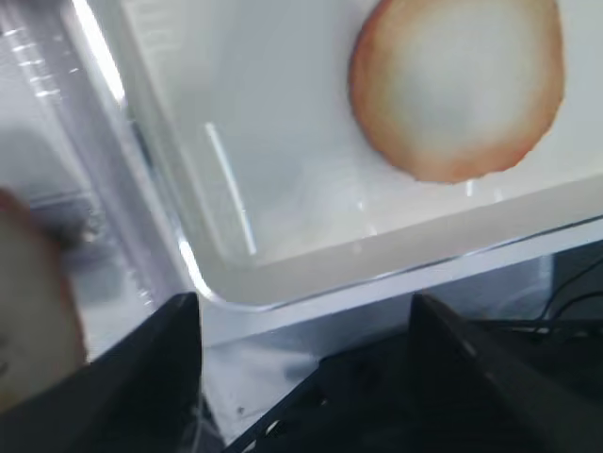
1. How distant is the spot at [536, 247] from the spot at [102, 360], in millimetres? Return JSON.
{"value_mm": 254}
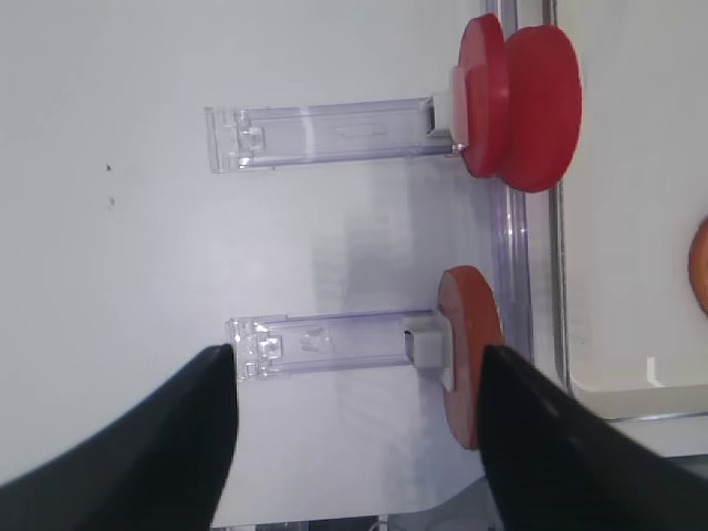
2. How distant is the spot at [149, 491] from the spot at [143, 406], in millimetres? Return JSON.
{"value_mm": 19}
